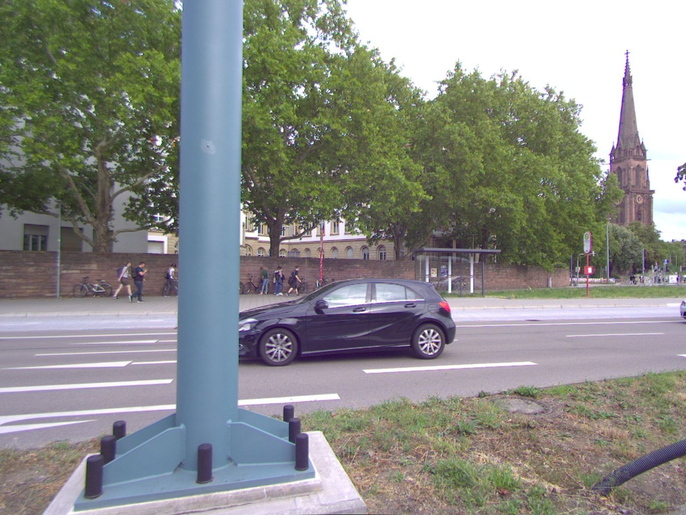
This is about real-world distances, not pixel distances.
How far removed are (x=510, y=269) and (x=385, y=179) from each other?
25.6 meters

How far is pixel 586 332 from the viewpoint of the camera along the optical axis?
1065cm

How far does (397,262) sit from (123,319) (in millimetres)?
20792

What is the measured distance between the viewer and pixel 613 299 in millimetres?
20386

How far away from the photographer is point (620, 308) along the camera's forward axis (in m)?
18.2

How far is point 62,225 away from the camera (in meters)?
29.7

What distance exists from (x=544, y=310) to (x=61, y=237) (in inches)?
1205

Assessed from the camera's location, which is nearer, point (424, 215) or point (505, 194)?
point (505, 194)

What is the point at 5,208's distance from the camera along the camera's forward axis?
27.2 m

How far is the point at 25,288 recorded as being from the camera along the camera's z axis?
20507mm

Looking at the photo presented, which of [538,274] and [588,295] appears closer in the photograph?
[588,295]

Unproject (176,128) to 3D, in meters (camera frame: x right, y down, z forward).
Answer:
(-0.86, -0.64, 2.22)

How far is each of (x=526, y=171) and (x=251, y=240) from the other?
3853cm

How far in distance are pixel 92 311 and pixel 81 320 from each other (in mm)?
1905

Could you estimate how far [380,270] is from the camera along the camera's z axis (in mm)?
30775

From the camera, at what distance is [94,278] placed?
21727 millimetres

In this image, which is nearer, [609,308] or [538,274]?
[609,308]

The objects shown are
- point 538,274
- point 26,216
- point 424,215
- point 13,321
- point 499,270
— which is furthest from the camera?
point 538,274

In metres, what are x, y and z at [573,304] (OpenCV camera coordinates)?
(10.93, 2.12, 19.77)

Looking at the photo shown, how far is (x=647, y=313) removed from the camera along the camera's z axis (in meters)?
16.3

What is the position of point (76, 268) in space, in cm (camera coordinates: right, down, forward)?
(-1326, 55, 2141)

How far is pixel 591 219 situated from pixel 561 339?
42048 mm

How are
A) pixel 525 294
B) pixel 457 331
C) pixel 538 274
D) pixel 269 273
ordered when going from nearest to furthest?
pixel 457 331
pixel 525 294
pixel 269 273
pixel 538 274
